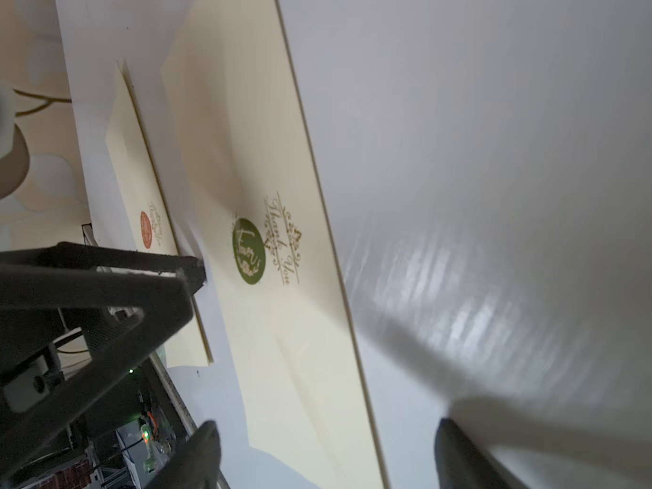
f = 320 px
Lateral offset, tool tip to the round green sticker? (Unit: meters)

left by 0.039

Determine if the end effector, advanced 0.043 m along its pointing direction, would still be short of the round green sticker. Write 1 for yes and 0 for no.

1

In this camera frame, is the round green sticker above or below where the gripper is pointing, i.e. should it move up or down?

up

